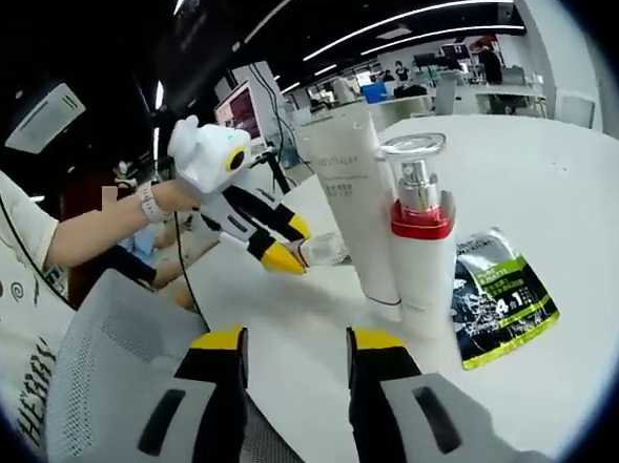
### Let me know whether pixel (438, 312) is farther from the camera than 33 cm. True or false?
False.

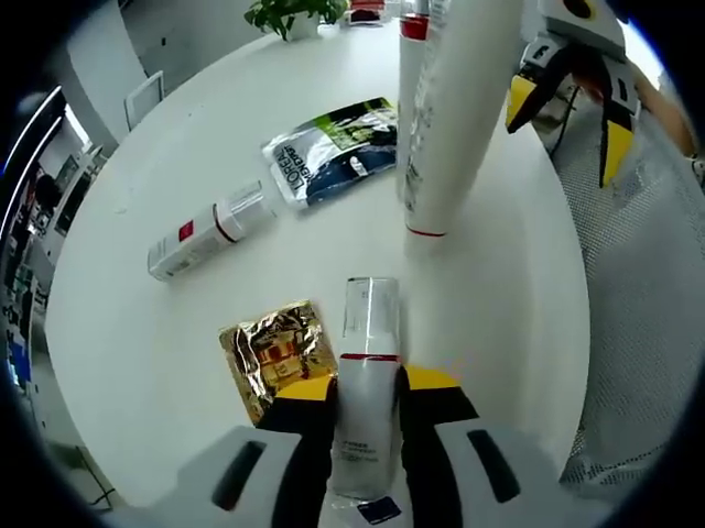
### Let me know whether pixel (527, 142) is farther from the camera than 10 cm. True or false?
True.

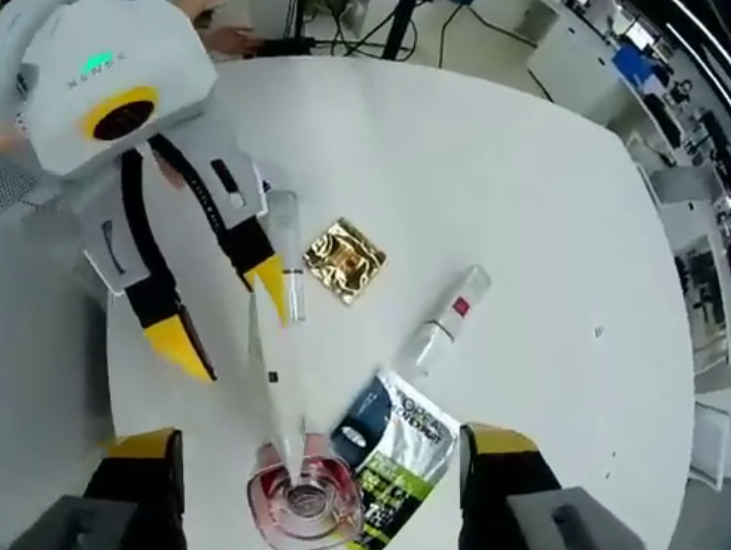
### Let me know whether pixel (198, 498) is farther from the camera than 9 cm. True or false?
True.

